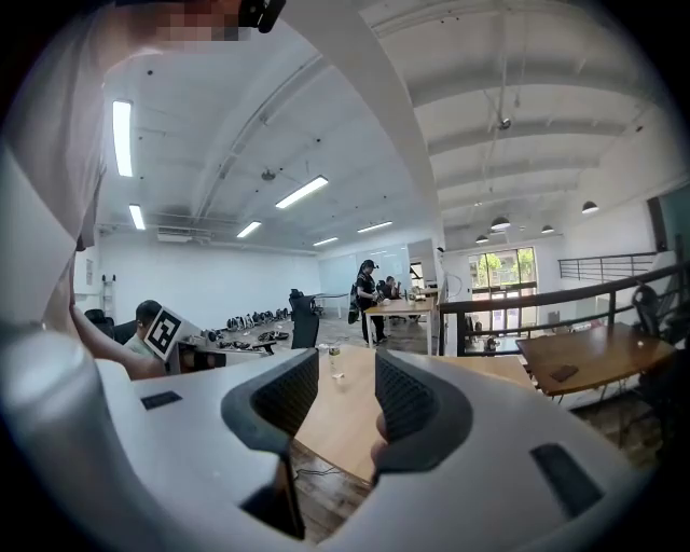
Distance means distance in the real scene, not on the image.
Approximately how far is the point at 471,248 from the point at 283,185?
23.570 ft

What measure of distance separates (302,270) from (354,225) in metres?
2.83

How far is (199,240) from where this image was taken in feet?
12.65

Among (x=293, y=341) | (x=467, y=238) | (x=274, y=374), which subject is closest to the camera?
(x=274, y=374)

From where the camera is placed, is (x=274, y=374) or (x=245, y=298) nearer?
(x=274, y=374)

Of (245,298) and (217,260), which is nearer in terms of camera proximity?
(217,260)

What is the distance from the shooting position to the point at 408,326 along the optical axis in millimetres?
3715

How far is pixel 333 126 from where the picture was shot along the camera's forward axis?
211.6 cm

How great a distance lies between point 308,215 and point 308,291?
3.15 meters

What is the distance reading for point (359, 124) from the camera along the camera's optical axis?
2109 millimetres

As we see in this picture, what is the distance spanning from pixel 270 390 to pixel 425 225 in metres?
6.21

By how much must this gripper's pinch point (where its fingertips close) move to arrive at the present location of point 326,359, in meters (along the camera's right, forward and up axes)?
(-0.126, 0.918, -0.540)

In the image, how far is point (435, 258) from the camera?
17.470 feet

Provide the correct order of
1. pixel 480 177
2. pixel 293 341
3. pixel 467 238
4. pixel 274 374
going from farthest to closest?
pixel 467 238, pixel 480 177, pixel 293 341, pixel 274 374

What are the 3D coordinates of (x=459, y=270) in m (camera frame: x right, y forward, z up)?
(4.834, 6.067, 0.106)

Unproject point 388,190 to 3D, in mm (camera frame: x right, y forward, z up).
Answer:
(1244, 4333, 2386)

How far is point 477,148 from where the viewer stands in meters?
2.37

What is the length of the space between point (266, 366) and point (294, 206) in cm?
525.5

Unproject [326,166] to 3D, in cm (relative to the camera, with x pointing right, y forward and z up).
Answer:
(-42.1, 312.7, 228.5)

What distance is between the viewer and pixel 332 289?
6.44 metres

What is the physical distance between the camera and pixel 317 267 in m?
7.21

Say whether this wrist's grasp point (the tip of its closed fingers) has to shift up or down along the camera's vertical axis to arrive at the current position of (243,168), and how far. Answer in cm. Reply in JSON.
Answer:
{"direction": "up", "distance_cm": 214.4}

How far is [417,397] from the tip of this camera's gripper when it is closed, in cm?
6.1

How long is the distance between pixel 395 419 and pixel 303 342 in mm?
1495

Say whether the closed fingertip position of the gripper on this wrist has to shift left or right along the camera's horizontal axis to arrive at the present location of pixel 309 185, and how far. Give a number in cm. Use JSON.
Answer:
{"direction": "left", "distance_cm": 56.7}

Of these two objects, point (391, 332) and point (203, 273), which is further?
point (203, 273)

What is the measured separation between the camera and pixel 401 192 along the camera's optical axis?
4482mm
